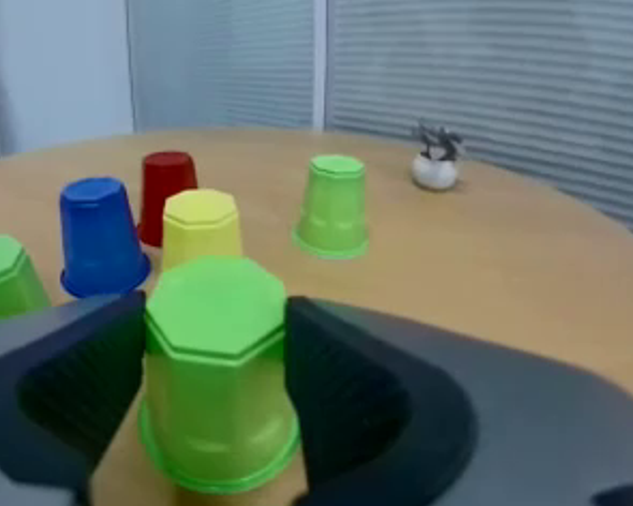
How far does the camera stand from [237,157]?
0.524 meters

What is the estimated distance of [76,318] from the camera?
0.238 ft

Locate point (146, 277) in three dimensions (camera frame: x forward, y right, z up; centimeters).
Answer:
(24.0, -13.0, -2.6)

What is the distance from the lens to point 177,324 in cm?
9.7

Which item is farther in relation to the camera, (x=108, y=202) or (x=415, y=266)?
(x=415, y=266)

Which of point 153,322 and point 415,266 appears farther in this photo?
point 415,266

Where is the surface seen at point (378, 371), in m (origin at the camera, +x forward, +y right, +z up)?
(0.075, 0.014, -0.026)

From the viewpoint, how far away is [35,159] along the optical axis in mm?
417

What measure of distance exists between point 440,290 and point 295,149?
1.345 feet

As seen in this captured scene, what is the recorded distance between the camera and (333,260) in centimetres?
30.0

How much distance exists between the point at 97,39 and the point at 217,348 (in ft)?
5.530

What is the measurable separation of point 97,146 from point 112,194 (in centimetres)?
46.9

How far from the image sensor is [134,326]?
0.305 feet

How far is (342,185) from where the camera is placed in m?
0.276

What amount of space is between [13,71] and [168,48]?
0.783 m

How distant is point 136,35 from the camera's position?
1.039 metres

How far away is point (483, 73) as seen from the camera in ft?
1.811

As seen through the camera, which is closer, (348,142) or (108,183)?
(108,183)

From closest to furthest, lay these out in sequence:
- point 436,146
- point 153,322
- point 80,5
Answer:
point 153,322, point 436,146, point 80,5

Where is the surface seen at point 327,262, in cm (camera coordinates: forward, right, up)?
(29.7, 0.9, -0.8)

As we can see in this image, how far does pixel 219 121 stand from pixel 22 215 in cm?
80.8

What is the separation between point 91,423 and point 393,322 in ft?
0.275

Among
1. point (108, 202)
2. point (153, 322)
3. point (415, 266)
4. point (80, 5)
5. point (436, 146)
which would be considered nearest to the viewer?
point (153, 322)
